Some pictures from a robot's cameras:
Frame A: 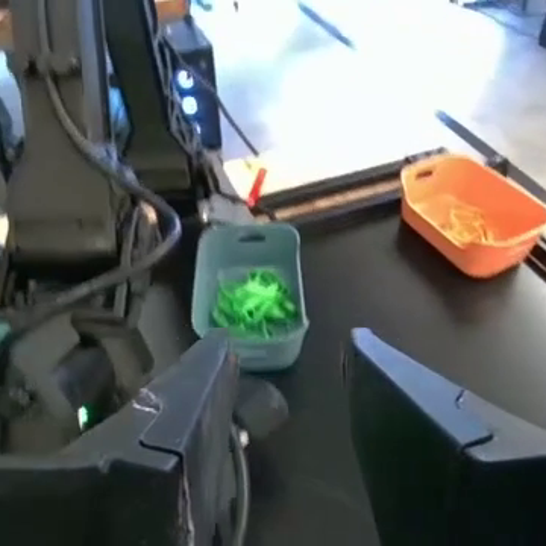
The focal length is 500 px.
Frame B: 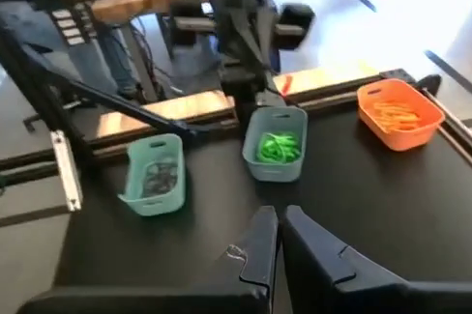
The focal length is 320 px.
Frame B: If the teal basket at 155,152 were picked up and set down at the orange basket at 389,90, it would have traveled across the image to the right.
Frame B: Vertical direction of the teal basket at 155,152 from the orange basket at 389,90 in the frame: down
